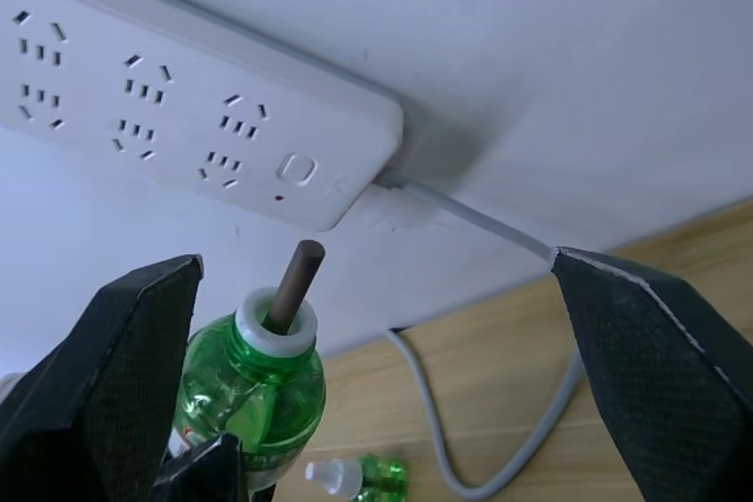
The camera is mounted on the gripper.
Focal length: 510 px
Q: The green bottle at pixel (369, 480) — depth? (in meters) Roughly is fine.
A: ~0.40m
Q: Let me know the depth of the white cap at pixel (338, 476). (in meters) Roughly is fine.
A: ~0.40m
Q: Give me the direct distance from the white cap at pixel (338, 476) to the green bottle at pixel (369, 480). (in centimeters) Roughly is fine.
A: ~3cm
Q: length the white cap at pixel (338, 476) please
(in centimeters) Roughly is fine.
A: ~4cm
